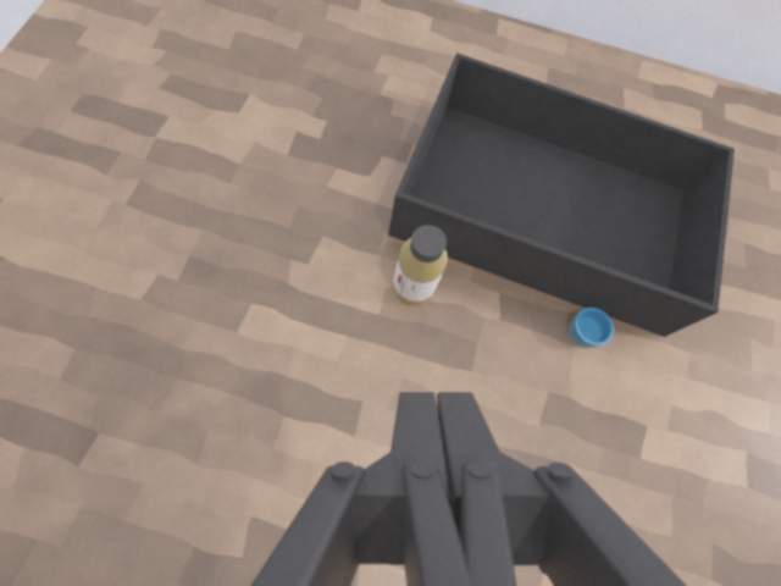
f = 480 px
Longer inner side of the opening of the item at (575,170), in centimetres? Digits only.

30

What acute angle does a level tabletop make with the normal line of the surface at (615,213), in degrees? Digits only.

90

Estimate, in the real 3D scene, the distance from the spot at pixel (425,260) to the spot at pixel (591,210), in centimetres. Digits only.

26

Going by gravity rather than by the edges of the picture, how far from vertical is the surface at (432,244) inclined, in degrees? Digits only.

90

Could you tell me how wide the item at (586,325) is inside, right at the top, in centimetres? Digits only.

3

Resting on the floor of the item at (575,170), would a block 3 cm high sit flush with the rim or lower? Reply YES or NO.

YES

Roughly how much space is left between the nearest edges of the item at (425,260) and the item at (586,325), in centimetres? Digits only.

14

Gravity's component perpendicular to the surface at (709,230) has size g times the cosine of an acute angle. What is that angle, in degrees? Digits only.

90

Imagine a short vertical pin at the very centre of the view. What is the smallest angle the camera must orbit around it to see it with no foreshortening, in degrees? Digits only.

68

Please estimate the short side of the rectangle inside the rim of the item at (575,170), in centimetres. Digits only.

19

